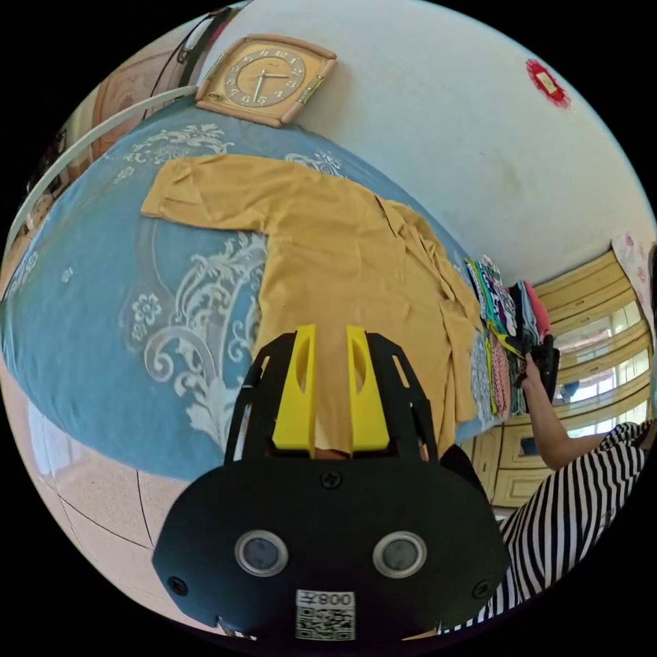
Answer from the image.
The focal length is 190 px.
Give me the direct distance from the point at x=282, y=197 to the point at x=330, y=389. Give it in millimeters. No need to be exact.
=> 388
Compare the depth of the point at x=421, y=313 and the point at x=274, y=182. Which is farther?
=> point at x=421, y=313
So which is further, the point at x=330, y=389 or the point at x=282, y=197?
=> point at x=282, y=197
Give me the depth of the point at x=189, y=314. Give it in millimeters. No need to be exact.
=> 218
